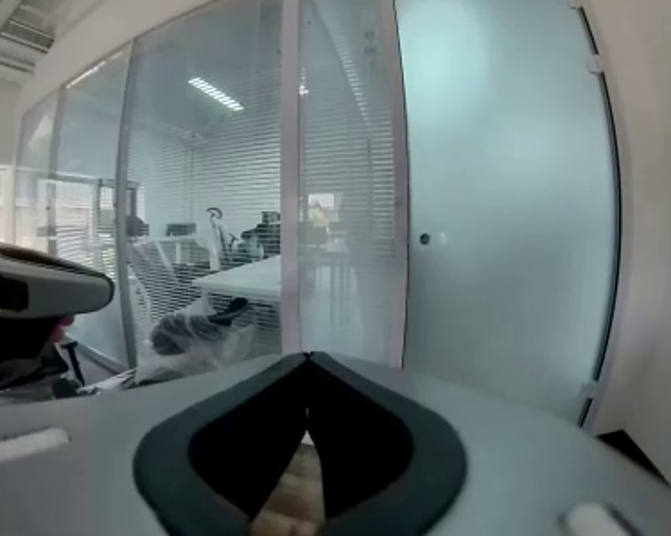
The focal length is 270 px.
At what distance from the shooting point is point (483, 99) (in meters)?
0.822

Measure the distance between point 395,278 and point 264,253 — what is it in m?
0.535

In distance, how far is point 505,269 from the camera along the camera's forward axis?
0.919 metres

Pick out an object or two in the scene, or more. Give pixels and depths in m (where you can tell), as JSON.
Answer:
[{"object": "glass door", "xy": [506, 185]}, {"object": "small knob", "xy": [426, 237], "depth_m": 0.966}]

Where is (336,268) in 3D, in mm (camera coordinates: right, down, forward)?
(4, 1, 1049)

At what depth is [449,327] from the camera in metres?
1.003

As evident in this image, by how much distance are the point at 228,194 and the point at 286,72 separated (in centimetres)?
58.3

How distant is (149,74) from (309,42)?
98.3 cm

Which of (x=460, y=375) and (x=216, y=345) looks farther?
(x=460, y=375)

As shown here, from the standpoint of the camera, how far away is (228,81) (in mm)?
996

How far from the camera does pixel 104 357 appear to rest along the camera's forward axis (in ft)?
5.083

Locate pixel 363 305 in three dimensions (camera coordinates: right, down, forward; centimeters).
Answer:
(10.7, 14.6, 104.9)

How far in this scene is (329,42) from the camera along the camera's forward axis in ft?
2.873

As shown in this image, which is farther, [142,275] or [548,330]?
[142,275]

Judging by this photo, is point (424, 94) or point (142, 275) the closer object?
point (424, 94)

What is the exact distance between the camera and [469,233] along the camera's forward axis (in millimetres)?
929

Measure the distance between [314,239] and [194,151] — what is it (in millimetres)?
725

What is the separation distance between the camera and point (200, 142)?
108.1cm
